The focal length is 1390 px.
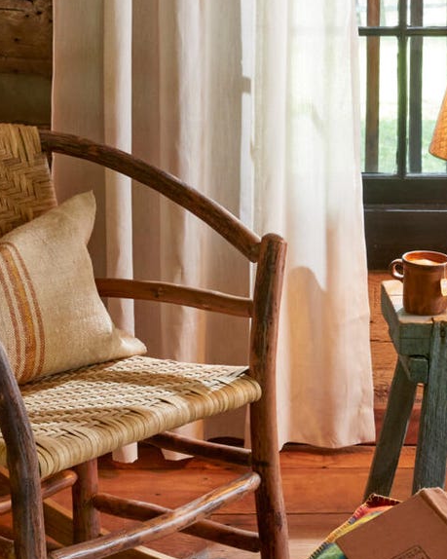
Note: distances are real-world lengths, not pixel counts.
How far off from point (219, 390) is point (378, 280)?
1.05 metres

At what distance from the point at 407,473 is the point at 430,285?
2.46 feet

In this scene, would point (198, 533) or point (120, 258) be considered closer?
point (198, 533)

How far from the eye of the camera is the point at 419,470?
2261 millimetres

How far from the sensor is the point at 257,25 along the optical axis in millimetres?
2898

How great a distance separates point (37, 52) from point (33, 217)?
659mm

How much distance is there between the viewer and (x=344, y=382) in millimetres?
2986

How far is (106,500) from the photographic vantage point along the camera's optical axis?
241 cm

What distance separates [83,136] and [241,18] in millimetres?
403

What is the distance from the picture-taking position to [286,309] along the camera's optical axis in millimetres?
2988

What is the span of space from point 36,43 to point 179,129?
39 centimetres

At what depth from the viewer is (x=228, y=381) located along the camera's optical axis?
2.18m

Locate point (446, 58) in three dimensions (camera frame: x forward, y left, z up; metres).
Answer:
(3.12, -0.49, 0.48)

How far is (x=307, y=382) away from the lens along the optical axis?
3.01 meters

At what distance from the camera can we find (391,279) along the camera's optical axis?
3105 millimetres

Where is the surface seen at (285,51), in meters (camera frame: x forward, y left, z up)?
(2.88, -0.13, 0.46)

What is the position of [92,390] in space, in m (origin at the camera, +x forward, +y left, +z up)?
(2.19, 0.21, -0.17)

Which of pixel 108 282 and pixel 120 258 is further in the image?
pixel 120 258

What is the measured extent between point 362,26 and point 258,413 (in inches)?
47.5

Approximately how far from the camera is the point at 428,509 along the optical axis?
5.32ft
